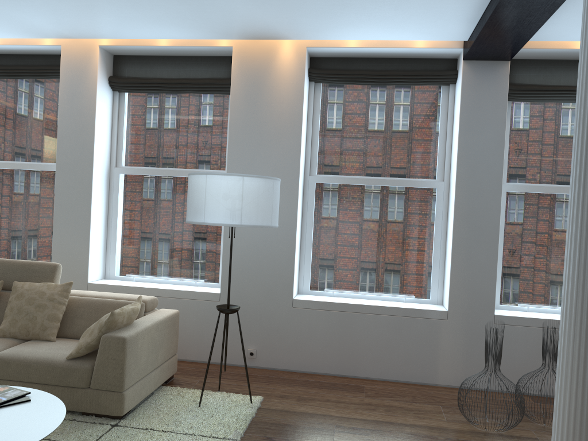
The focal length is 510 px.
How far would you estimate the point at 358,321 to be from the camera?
464cm

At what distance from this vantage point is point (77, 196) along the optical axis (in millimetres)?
5020

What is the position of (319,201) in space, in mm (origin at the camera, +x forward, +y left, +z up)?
(5013, -252, 184)

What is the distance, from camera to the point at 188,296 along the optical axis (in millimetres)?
4865

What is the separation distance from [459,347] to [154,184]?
335 centimetres

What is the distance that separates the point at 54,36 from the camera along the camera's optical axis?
4.75 m

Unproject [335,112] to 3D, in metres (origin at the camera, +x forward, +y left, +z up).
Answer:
(5.02, -0.41, 1.06)

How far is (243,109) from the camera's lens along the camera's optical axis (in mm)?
4768

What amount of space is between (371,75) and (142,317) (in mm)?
2983

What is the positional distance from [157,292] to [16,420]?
2.46 meters

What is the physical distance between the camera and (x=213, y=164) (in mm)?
5201

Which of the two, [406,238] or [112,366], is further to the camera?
[406,238]

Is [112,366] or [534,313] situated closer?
[112,366]

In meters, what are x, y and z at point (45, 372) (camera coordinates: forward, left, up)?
(3.47, 1.70, -1.04)

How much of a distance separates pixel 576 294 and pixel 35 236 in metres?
5.16

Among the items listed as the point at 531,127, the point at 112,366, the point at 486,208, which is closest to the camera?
the point at 112,366

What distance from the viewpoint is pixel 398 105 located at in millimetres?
4927

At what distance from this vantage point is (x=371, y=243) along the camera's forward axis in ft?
16.2

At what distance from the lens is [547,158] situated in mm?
4738

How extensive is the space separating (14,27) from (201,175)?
2.53m

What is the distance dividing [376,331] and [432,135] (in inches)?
76.0

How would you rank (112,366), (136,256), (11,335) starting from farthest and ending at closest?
1. (136,256)
2. (11,335)
3. (112,366)

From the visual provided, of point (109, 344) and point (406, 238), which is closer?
point (109, 344)
